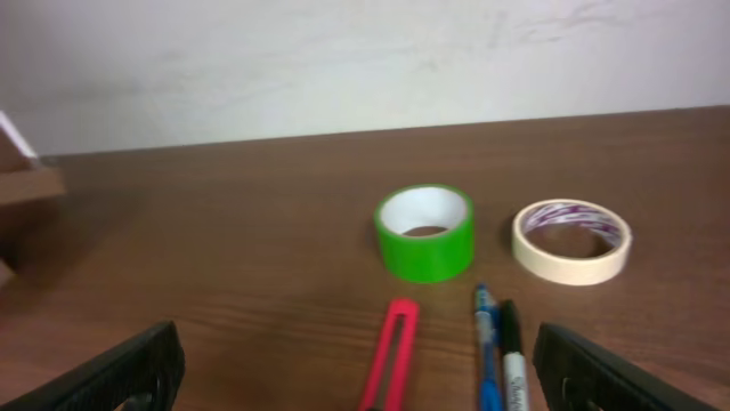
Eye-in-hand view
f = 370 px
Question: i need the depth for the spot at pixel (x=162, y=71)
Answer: 26.9 inches.

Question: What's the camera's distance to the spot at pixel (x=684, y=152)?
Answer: 16.8 inches.

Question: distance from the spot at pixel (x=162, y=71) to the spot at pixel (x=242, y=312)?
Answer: 21.5 inches.

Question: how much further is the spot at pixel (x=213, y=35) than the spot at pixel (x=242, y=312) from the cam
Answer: 10.7 inches.

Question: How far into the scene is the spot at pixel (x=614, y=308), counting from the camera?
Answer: 11.0 inches.

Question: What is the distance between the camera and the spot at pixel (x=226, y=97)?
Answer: 26.9 inches.

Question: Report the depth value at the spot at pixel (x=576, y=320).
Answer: 10.9 inches.

